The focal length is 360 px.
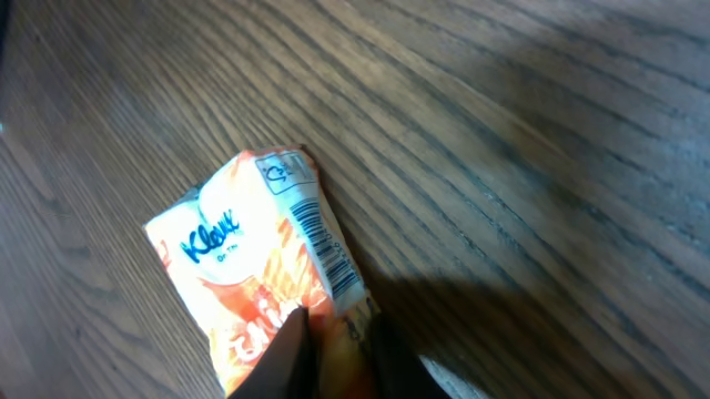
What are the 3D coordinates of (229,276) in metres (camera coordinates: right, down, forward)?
(-0.033, 0.021, 0.096)

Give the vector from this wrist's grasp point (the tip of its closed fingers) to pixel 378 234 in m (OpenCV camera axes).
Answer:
(0.008, -0.025, 0.007)

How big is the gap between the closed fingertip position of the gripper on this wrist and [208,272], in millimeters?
42

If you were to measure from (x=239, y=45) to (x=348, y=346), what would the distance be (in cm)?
10.3

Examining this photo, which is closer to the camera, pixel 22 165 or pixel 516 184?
pixel 516 184

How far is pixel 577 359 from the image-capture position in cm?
8.0

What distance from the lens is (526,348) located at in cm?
8.5

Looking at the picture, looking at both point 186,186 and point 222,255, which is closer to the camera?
point 222,255

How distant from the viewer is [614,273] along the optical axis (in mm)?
76

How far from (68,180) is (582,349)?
233mm

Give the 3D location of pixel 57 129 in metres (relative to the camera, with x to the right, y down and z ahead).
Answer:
(-0.157, -0.037, 0.190)

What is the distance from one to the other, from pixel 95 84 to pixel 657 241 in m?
0.215

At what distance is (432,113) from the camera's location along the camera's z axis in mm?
92

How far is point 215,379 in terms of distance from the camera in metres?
0.142

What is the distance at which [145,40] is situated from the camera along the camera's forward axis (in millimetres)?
147

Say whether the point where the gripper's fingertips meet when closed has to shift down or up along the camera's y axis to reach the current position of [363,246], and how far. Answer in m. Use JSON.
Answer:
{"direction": "up", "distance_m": 0.021}

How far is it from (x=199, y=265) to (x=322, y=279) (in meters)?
0.039

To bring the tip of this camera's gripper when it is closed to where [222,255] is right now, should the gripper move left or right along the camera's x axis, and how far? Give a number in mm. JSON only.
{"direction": "left", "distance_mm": 34}

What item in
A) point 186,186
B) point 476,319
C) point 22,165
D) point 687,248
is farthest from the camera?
point 22,165

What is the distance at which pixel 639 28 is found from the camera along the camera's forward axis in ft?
0.232

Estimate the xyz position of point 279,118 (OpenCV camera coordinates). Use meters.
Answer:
(-0.024, -0.026, 0.116)

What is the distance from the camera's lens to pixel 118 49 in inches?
6.19

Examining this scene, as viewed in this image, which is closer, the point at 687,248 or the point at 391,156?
the point at 687,248

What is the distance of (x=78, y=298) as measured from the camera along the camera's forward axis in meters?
0.193

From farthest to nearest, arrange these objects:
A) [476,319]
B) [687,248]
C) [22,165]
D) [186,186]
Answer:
[22,165] > [186,186] > [476,319] > [687,248]

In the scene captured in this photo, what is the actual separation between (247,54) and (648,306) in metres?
0.128

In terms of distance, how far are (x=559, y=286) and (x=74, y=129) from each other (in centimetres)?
22.0
